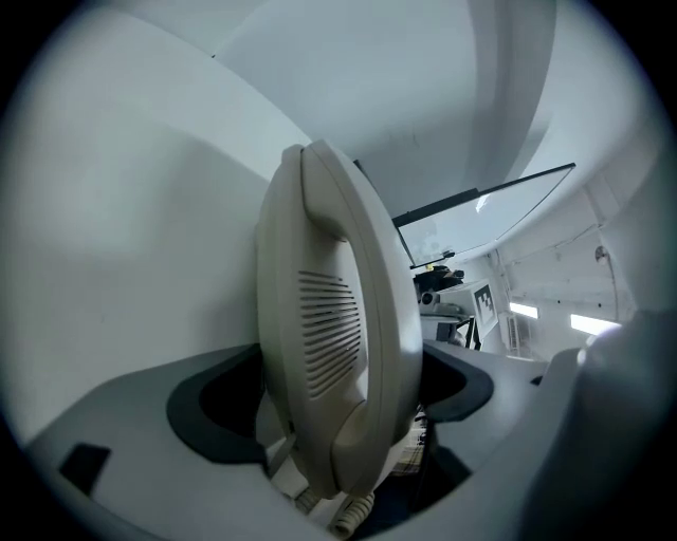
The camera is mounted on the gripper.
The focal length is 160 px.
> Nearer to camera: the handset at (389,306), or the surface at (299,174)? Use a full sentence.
Of the handset at (389,306) and the surface at (299,174), the lower depth value goes to the handset at (389,306).
